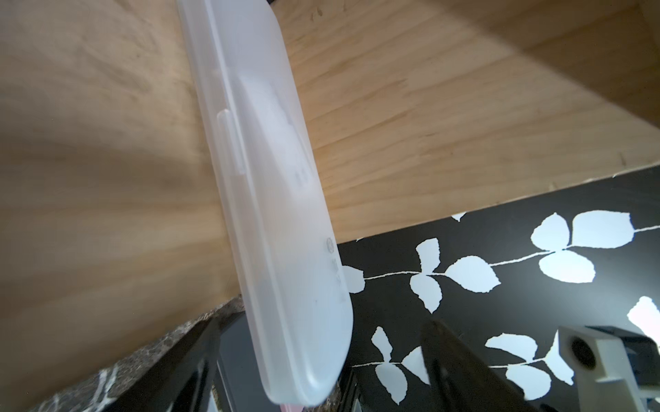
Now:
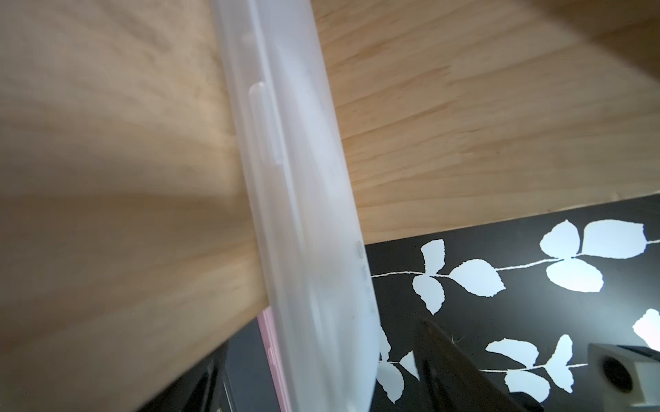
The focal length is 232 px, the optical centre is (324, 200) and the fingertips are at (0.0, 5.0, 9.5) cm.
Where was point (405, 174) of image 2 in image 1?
[373, 177]
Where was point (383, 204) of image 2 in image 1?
[355, 204]
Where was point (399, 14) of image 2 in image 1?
[361, 35]
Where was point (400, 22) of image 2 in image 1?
[363, 42]
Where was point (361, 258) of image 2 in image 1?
[330, 252]
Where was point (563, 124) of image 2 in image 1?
[505, 125]
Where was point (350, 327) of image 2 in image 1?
[318, 314]
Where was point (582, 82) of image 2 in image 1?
[518, 88]
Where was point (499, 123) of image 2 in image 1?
[451, 127]
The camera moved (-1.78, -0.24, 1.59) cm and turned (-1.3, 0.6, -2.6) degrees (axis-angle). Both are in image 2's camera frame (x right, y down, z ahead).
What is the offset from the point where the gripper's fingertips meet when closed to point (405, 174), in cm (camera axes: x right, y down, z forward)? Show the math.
Same point in image 1: (373, 177)
Lens distortion: small
Corrected for the turn = (373, 177) rotated by (1.3, -0.6, 2.6) degrees = (372, 174)
Shift in x = 372 - 405 = -33 px
Pixels from centre = 372 - 324 = 48 px
Depth = (focal length * move right - pixels from centre * move ahead) / shift = (232 * (-1.78) - 48 * 1.59) / (-33) = (-412.96 - 76.32) / (-33) = -489.28 / (-33) = 14.8 cm
Right of the camera ≈ 5.2 cm
Down from the camera ≈ -1.5 cm
Offset = (right, down, depth) - fingertips = (5.2, -1.5, 14.8) - (0.0, 5.0, 9.5) = (5.2, -6.5, 5.3) cm
Between the fingers? no
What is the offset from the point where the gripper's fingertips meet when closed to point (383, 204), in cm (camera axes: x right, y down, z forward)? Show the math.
Same point in image 1: (355, 204)
Lens distortion: small
Corrected for the turn = (355, 204) rotated by (1.3, -0.6, 2.6) degrees = (352, 200)
Shift in x = 352 - 383 = -31 px
Pixels from centre = 352 - 324 = 28 px
Depth = (focal length * move right - pixels from centre * move ahead) / shift = (232 * (-1.78) - 28 * 1.59) / (-31) = (-412.96 - 44.52) / (-31) = -457.48 / (-31) = 14.8 cm
Right of the camera = (x - centre x) * depth / focal length = (383 - 324) * 14.8 / 232 = 3.8 cm
Down from the camera = (y - centre y) * depth / focal length = (204 - 200) * 14.8 / 232 = 0.3 cm
Offset = (right, down, depth) - fingertips = (3.8, 0.3, 14.8) - (0.0, 5.0, 9.5) = (3.8, -4.7, 5.3) cm
Between the fingers? no
